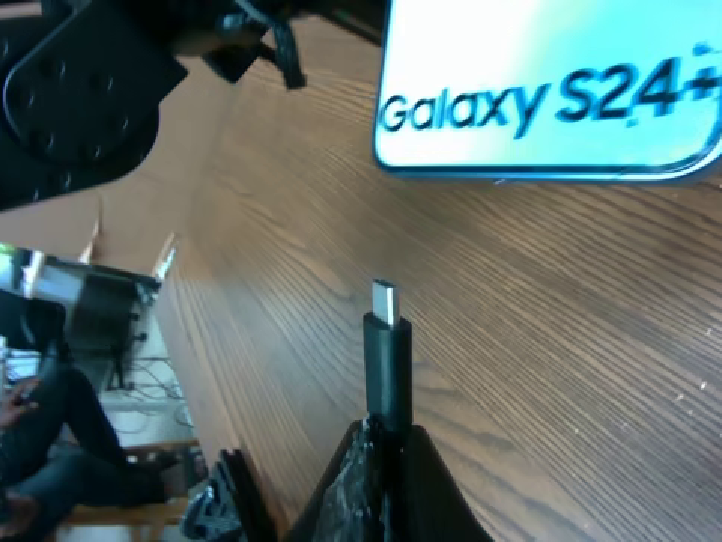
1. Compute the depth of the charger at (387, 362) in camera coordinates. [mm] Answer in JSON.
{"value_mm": 89}
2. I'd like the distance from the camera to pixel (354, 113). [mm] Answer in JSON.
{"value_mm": 459}
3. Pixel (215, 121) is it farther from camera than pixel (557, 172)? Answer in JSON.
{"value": true}
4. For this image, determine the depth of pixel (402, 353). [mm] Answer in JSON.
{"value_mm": 90}
